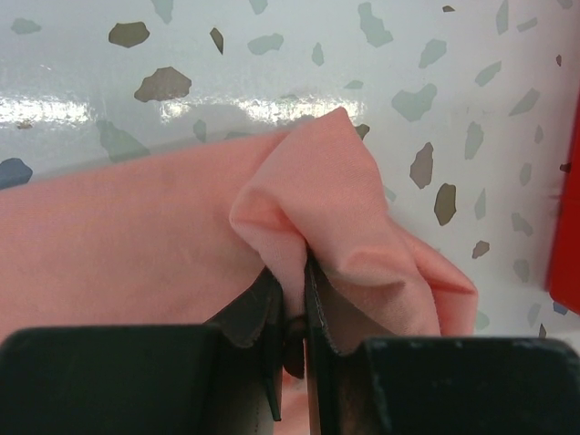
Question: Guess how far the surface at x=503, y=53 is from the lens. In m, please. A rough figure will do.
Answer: 0.16m.

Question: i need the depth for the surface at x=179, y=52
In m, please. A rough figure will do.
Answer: 0.14m.

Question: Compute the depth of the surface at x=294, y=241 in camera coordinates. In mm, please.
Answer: 140mm.

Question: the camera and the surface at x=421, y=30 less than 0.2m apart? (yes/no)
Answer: Yes.

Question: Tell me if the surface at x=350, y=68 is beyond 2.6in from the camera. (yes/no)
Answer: Yes.

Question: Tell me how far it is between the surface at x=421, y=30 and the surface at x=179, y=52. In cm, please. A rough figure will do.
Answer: 10cm.

